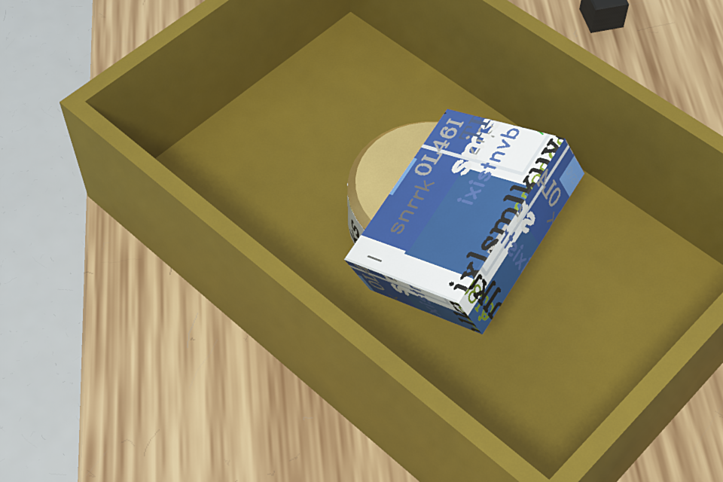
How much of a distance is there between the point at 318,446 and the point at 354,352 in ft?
0.235

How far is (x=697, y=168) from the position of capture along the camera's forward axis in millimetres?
594

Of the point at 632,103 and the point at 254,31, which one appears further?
the point at 254,31

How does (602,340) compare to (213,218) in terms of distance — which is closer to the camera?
(213,218)

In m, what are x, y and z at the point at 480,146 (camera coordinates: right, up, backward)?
(0.054, 0.043, -0.564)

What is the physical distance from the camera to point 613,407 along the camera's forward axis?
0.580 metres

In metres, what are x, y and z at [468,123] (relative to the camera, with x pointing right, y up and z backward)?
(0.050, 0.055, -0.576)

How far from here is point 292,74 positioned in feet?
2.295

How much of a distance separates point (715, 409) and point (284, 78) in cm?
29.4

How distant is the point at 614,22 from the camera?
2.357ft

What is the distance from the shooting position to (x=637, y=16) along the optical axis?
73.0 cm

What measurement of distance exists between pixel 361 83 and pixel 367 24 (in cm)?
4.6

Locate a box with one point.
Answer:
(466, 218)

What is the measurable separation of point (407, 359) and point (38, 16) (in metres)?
1.221

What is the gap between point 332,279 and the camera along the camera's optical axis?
2.037 ft

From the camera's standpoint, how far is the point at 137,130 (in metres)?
0.639

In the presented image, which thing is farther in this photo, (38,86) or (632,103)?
(38,86)

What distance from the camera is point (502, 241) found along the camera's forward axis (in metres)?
0.531
